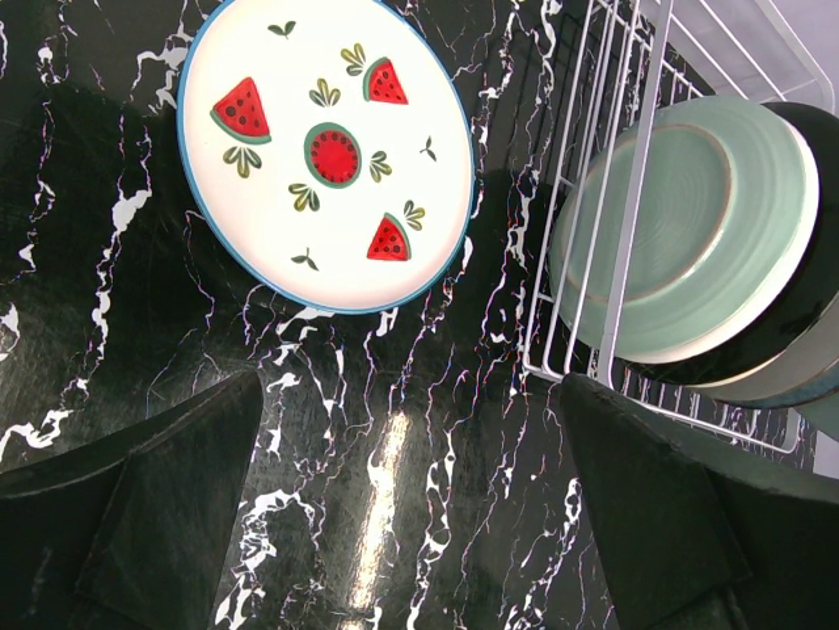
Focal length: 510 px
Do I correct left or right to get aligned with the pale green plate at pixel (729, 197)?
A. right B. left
A.
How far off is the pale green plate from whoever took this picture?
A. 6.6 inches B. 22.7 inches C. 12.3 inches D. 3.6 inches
C.
